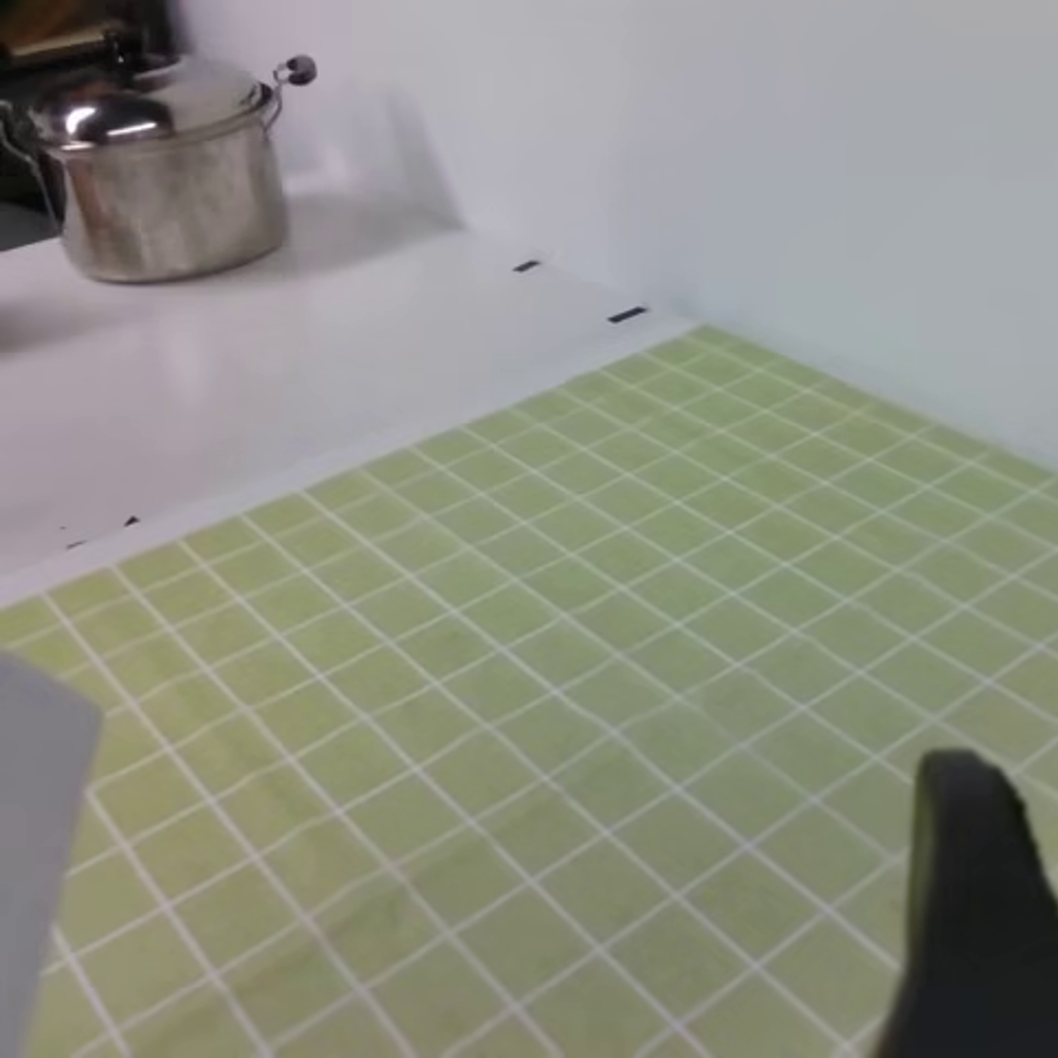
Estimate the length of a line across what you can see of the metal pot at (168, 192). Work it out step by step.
True span ~ 19.6 cm
Edge pixels: (154, 280), (162, 60)
Span in pixels = sqrt((162 - 154)**2 + (280 - 60)**2) = 220 px
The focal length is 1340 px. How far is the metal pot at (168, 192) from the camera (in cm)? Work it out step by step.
Depth = focal length * true span / span in pixels = 1340 * 19.6 / 220 = 119.4 cm
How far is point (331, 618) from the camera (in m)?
0.71
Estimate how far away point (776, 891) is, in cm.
54.0
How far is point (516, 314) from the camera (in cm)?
106.1
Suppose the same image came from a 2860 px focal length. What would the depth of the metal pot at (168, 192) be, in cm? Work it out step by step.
Depth = focal length * true span / span in pixels = 2860 * 19.6 / 220 = 254.8 cm
